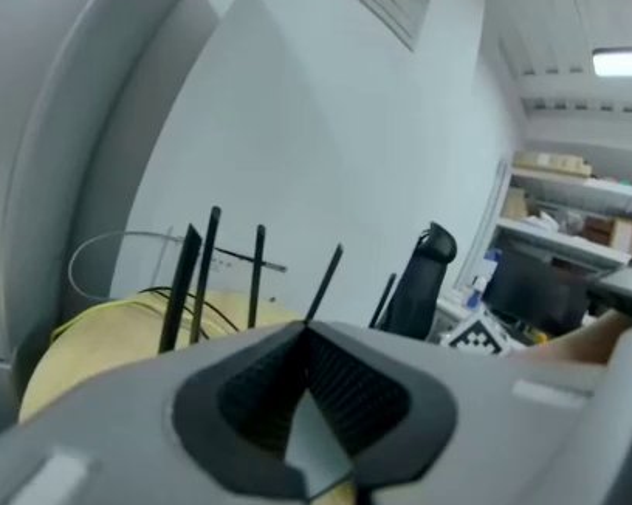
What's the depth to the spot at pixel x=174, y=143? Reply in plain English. Seen from the camera, the spot at pixel x=174, y=143 lies at a depth of 37.7 centimeters.
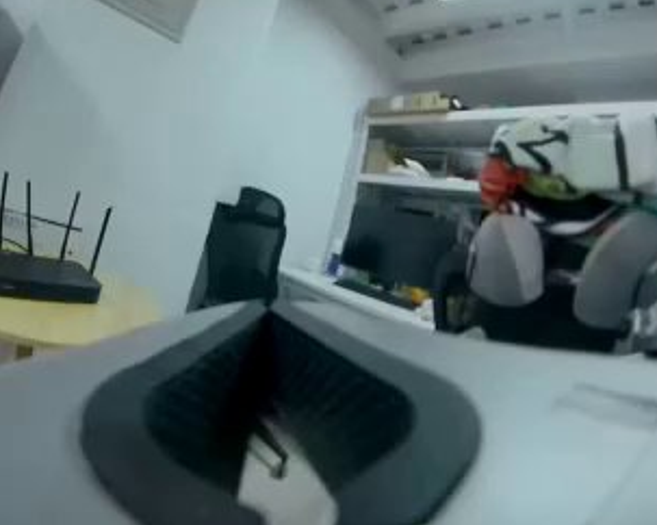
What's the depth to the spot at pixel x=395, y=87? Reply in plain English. Seen from the camera, the spot at pixel x=395, y=87 lies at a depth of 255.5 centimeters.
